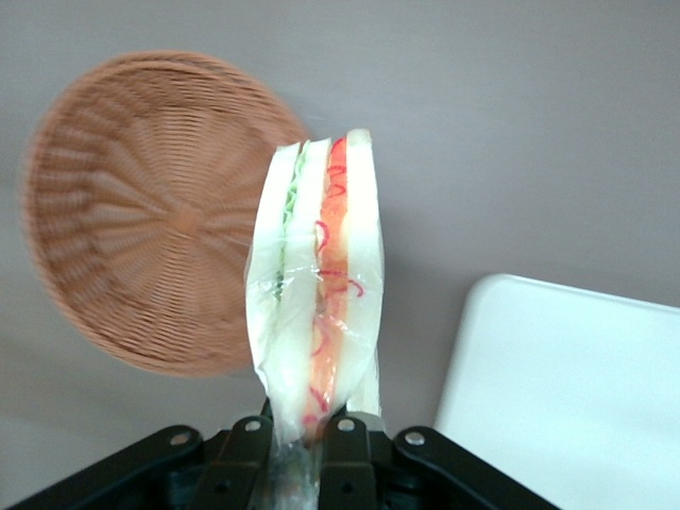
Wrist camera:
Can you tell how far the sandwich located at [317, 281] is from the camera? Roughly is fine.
approximately 0.15 m
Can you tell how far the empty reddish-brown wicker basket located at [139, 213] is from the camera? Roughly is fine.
approximately 0.41 m
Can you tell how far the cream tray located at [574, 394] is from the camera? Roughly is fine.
approximately 0.42 m
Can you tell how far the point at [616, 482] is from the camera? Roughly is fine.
approximately 0.43 m
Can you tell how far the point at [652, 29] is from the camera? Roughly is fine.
approximately 0.36 m
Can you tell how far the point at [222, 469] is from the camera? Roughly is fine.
approximately 0.09 m
